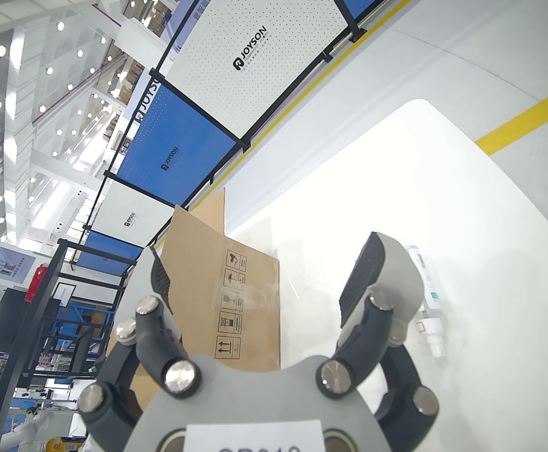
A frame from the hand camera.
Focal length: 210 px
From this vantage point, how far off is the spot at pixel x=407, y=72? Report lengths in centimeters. 124
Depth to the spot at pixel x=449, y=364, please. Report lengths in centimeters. 24
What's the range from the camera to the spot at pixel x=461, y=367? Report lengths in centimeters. 23
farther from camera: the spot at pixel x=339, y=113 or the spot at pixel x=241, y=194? spot at pixel x=241, y=194
